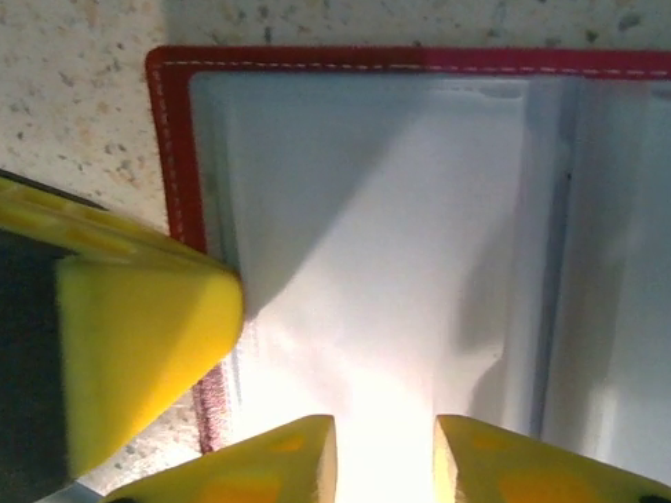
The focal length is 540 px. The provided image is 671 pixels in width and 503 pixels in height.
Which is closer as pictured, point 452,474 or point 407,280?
point 452,474

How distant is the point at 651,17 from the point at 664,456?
0.07 meters

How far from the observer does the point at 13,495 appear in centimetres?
8.2

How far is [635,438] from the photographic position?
91mm

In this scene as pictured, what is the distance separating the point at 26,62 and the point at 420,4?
9.8cm

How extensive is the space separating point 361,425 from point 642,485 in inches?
2.65

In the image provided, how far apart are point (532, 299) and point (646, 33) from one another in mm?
44

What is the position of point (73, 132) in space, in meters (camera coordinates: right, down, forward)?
(-0.062, -0.028, 0.133)

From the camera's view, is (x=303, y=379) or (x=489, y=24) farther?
(x=303, y=379)

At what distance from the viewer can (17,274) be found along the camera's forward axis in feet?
0.25

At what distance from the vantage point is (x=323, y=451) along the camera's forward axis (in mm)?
78

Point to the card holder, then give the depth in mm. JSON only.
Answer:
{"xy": [485, 223], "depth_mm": 90}

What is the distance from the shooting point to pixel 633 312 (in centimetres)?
8.4

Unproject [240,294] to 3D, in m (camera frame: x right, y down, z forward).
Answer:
(-0.019, 0.009, 0.113)

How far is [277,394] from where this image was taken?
12.9 cm

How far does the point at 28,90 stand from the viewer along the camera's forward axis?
134mm

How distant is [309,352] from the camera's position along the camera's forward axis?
0.12 m

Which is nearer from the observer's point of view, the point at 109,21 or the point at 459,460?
the point at 459,460
